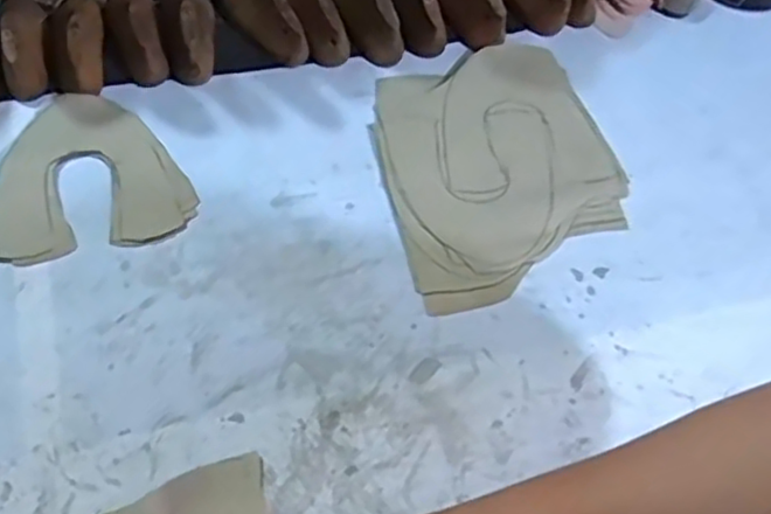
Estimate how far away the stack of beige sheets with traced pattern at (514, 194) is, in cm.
72.1
